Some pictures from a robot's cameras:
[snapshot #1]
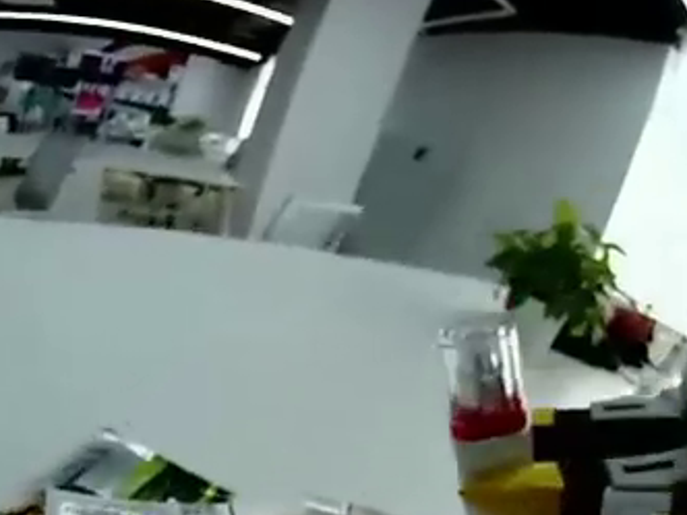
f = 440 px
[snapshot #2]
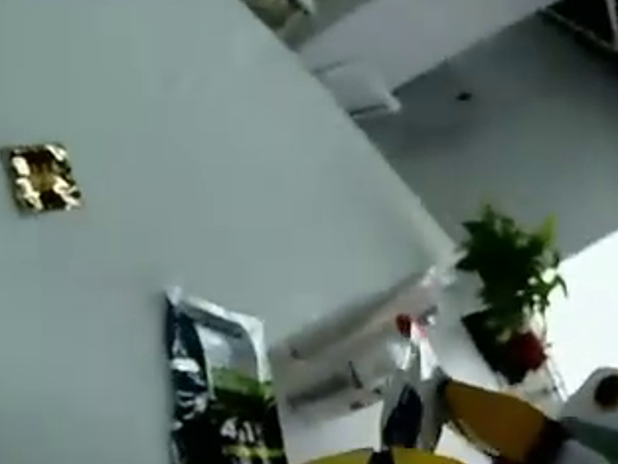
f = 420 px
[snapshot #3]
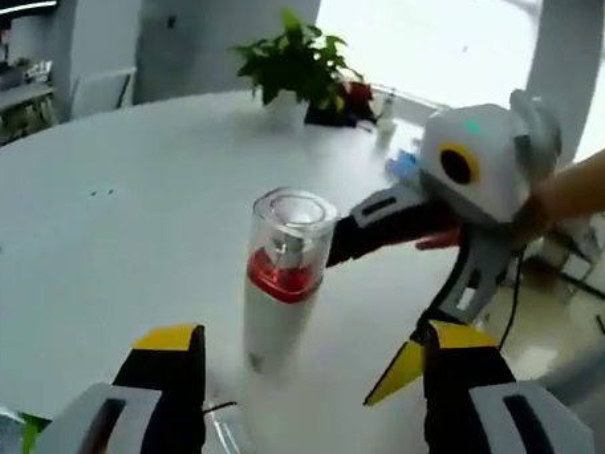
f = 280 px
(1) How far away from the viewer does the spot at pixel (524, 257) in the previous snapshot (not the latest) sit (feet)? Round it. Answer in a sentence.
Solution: From where the picture was taken, the spot at pixel (524, 257) in the previous snapshot (not the latest) is about 3 feet away.
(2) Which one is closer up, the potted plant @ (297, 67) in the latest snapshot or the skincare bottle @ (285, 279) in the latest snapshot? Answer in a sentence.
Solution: Looking at the potted plant @ (297, 67) in the latest snapshot and the skincare bottle @ (285, 279) in the latest snapshot, what sits nearer the lens is the skincare bottle.
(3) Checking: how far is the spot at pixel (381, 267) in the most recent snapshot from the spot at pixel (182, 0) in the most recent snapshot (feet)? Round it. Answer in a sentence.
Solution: The distance separating the spot at pixel (381, 267) in the most recent snapshot and the spot at pixel (182, 0) in the most recent snapshot is roughly 11 feet.
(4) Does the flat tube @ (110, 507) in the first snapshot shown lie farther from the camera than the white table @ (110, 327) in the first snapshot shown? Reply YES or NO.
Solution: NO.
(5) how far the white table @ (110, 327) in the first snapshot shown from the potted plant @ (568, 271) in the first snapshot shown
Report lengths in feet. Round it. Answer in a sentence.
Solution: The potted plant @ (568, 271) in the first snapshot shown lies at a distance from the white table @ (110, 327) in the first snapshot shown of about 3 feet.
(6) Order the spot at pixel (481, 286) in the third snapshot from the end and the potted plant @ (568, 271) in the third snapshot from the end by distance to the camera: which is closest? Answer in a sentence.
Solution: Comparing the spot at pixel (481, 286) in the third snapshot from the end and the potted plant @ (568, 271) in the third snapshot from the end, the smaller distance from the camera belongs to the potted plant @ (568, 271) in the third snapshot from the end.
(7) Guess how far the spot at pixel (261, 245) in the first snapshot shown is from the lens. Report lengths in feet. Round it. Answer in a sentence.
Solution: The estimated depth of the spot at pixel (261, 245) in the first snapshot shown from the camera is 4 feet.
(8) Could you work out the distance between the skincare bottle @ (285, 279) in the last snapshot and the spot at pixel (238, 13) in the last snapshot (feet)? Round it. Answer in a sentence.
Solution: In the real scene, the skincare bottle @ (285, 279) in the last snapshot and the spot at pixel (238, 13) in the last snapshot are separated by 9 feet, point to point.
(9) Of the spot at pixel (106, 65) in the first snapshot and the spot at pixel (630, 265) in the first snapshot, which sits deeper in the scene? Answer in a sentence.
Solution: Comparing the spot at pixel (106, 65) in the first snapshot with the spot at pixel (630, 265) in the first snapshot, the object at greater depth is the spot at pixel (106, 65) in the first snapshot.
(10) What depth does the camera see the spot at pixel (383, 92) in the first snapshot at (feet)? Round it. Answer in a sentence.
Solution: The z-distance from the camera to the spot at pixel (383, 92) in the first snapshot is 10 feet.
